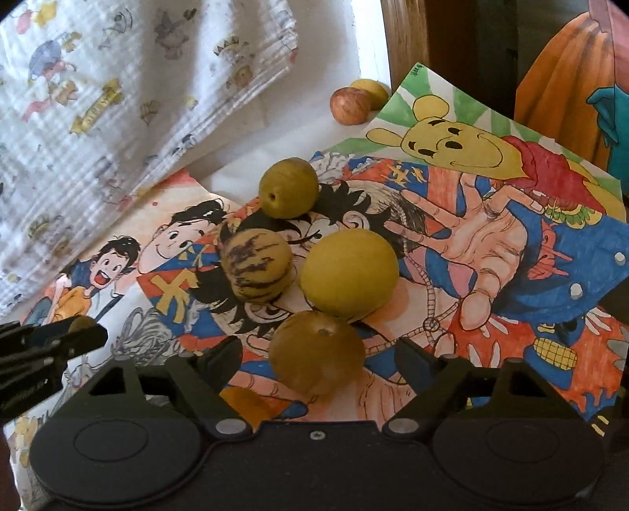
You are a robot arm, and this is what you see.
Centring the patterned cloth at column 118, row 98 horizontally in the frame: does it need to travel right or left?
Right
The brownish round fruit at column 317, row 352 stays where it is. Does the striped fruit at column 256, row 271 need to move up or down in the image to get there?
Down
Compared to the brownish round fruit at column 317, row 352, which way vertically is the apple at column 351, row 105 in the image, down or up?
Up
Measured from the patterned cloth at column 118, row 98, is the striped fruit at column 256, row 271 up or down in the camera frame?
Down
The striped fruit at column 256, row 271 doesn't move. Which way, right or left, does the apple at column 351, row 105 need to travel in the image to reach it?
Left
Which direction, right or left, gets the brownish round fruit at column 317, row 352 over to the patterned cloth at column 118, row 98?
Left
is the brownish round fruit at column 317, row 352 narrow enough for a gripper opening of 0.024 m? (Y/N)
N
Given a 0.07 m finger opening, is the striped fruit at column 256, row 271 narrow enough? (Y/N)
Y
